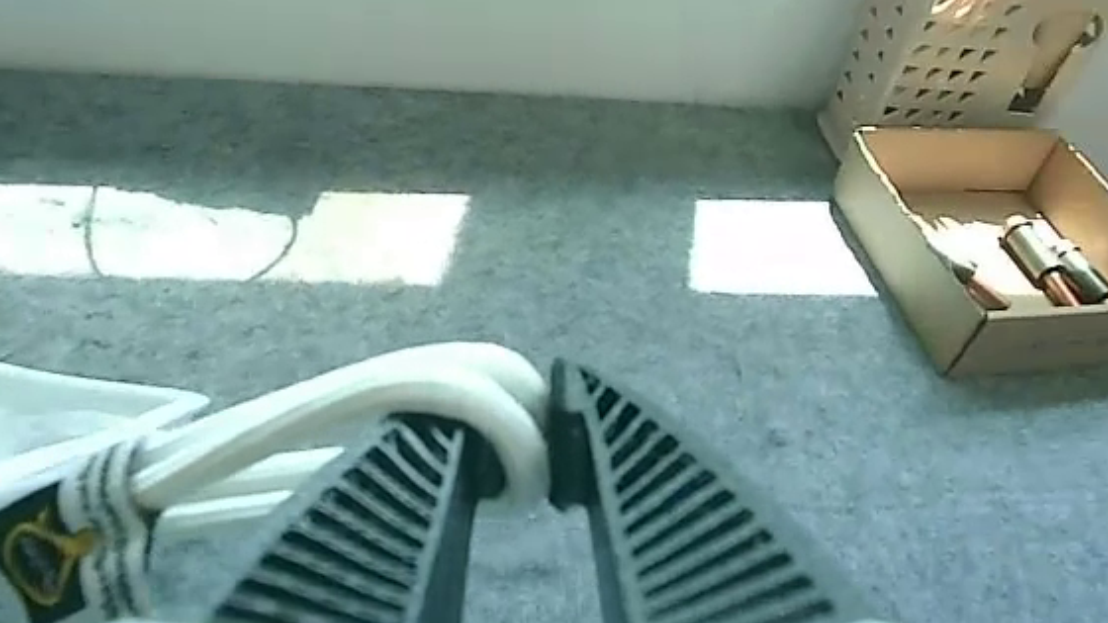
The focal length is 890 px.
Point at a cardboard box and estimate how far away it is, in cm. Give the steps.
Position in the image: (1019, 246)
Edge pixels: (896, 129), (1100, 363)
Apparent size = sqrt((1100 - 896)^2 + (363 - 129)^2) = 310 px
Physical size ≈ 17.5 cm
Distance = focal length * physical size / apparent size = 890 * 17.5 / 310 = 50.2 cm
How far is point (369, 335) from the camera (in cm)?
41.9
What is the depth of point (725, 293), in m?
0.483
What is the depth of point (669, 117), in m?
0.606
